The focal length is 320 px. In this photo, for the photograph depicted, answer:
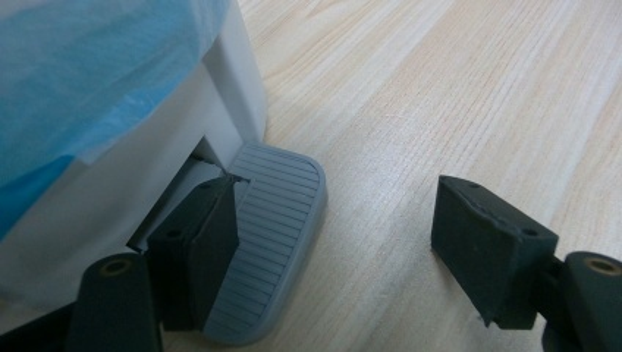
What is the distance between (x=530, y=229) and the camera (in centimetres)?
6.5

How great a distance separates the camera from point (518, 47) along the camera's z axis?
6.11 inches

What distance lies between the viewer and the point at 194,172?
0.102m

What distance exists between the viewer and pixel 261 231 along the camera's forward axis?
113 mm

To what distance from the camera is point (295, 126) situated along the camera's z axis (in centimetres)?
14.8

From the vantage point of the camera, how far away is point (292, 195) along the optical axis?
0.387ft

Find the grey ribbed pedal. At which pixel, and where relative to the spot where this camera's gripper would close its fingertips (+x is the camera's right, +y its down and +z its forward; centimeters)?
(275, 220), offset (-2.2, 0.8, 0.0)

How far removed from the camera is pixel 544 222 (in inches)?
4.30

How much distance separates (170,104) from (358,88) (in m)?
0.095

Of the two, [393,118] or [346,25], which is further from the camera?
[346,25]

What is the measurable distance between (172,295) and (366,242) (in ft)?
0.225

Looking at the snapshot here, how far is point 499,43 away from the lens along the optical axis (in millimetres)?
159

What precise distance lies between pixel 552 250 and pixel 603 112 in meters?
0.106

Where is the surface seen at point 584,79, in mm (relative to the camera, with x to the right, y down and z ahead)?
(120, -42, 139)

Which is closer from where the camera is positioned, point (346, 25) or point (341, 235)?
point (341, 235)

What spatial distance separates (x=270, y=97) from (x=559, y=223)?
0.428ft

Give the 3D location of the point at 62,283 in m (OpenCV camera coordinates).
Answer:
(-0.051, 0.022, 0.065)
